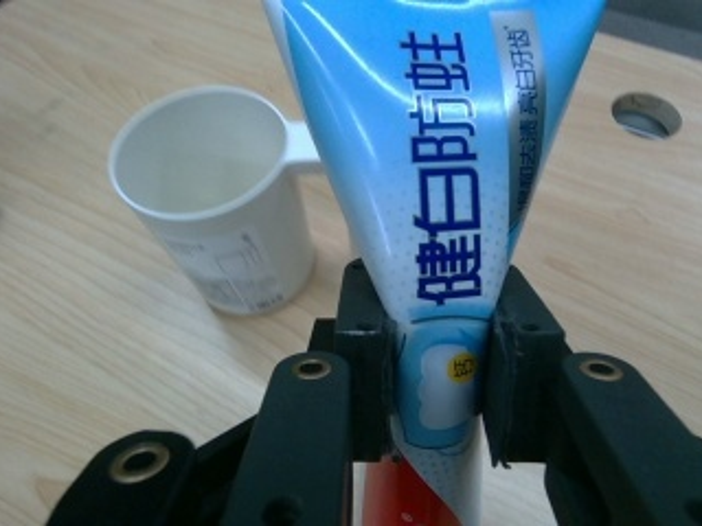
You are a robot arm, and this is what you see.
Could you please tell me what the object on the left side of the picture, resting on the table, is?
A white cup with a handle
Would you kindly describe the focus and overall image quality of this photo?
The photo is slightly soft and grainy, but the main objects are still clear enough to make out.
Compare the depth of the surface at (628, 336) and the surface at (330, 44). Which is farther?
The surface at (628, 336).
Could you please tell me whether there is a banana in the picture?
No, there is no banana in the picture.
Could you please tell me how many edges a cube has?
Twelve edges
